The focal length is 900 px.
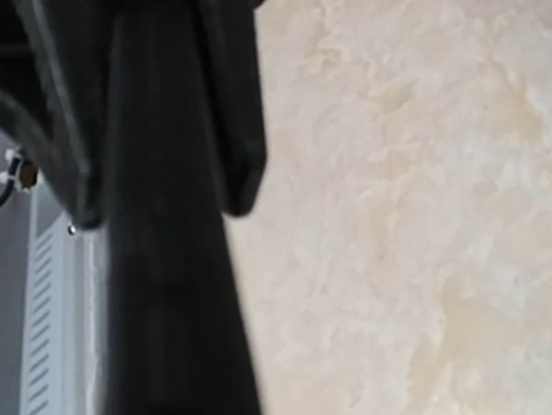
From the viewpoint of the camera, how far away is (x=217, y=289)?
0.07 metres

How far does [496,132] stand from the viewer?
13.59 inches

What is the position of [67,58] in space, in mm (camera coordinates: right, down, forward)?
(-30, -21, 124)

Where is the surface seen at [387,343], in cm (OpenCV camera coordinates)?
(4.1, 5.0, 33.3)

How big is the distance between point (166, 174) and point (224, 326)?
2.2 centimetres

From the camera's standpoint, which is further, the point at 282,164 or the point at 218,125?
the point at 282,164

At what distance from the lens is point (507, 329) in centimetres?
29.9

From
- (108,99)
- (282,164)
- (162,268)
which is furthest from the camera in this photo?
(282,164)

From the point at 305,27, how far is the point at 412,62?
96 mm

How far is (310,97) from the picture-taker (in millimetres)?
445

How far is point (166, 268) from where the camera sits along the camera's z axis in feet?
0.24

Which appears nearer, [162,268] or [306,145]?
[162,268]

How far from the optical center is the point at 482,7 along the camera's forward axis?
1.261 feet

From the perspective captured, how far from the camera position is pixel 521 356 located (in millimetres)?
290

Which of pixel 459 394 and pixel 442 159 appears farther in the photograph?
pixel 442 159

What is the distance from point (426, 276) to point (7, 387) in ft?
0.94

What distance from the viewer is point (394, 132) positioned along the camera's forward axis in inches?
15.23

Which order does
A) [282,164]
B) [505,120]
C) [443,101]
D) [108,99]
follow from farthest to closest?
[282,164] → [443,101] → [505,120] → [108,99]

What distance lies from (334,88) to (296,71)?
37mm

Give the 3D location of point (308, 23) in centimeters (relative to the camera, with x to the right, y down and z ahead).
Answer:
(1.8, -9.9, 47.8)

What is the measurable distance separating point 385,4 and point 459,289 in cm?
17.3

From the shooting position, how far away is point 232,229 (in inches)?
17.16

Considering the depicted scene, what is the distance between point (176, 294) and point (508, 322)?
247mm
